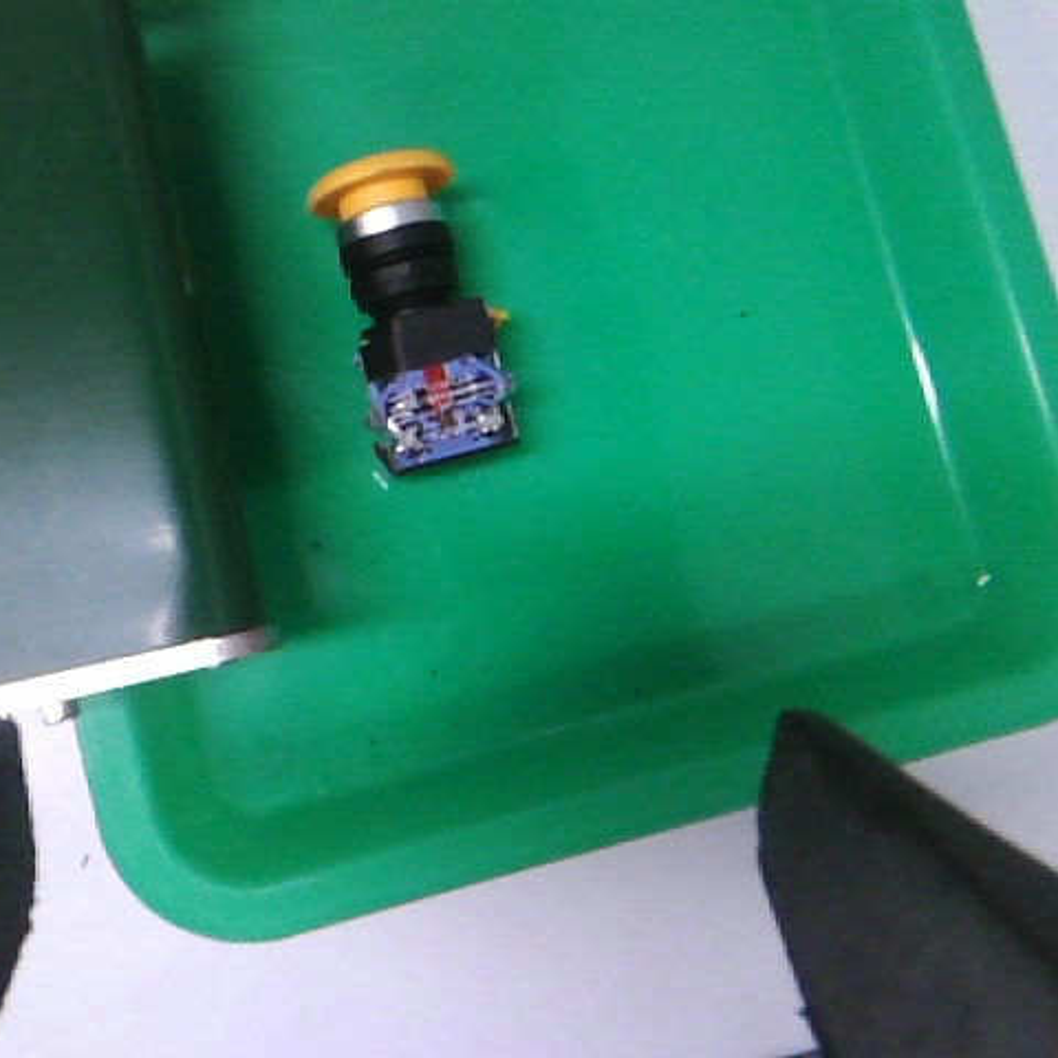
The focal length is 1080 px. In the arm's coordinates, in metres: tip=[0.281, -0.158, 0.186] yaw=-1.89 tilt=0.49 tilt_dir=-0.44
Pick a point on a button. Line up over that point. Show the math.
Button: at (417, 298)
Spot straight below the gripper: (383, 709)
Gap right in the picture ≈ 0.011 m
Gap up in the picture ≈ 0.101 m
Picture right, in the arm's axes = (cos(yaw), sin(yaw)) = (cos(-1.89), sin(-1.89)) = (-0.314, -0.949)
Picture up, in the arm's axes = (-sin(yaw), cos(yaw)) = (0.949, -0.314)
Move = gap right · picture right + gap up · picture up = 0.011 · (-0.314, -0.949) + 0.101 · (0.949, -0.314) = (0.092, -0.042) m
Goal = tip + move = (0.281, -0.158) + (0.092, -0.042) = (0.373, -0.200) m
Length of the move = √(0.092² + (-0.042)²) = 0.101 m
Lined up to begin with (within 0.02 m)? 0.101 ≥ 0.02, so no
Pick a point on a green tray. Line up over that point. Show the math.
Green tray: at (737, 441)
Spot straight below the gripper: (383, 709)
Gap right in the picture ≈ 0.098 m
Gap up in the picture ≈ 0.069 m
Picture right, in the arm's axes = (cos(yaw), sin(yaw)) = (cos(-1.89), sin(-1.89)) = (-0.314, -0.949)
Picture up, in the arm's axes = (-sin(yaw), cos(yaw)) = (0.949, -0.314)
Move = gap right · picture right + gap up · picture up = 0.098 · (-0.314, -0.949) + 0.069 · (0.949, -0.314) = (0.035, -0.115) m
Goal = tip + move = (0.281, -0.158) + (0.035, -0.115) = (0.316, -0.273) m
Length of the move = √(0.035² + (-0.115)²) = 0.120 m
Lined up to begin with (within 0.02 m)? 0.120 ≥ 0.02, so no
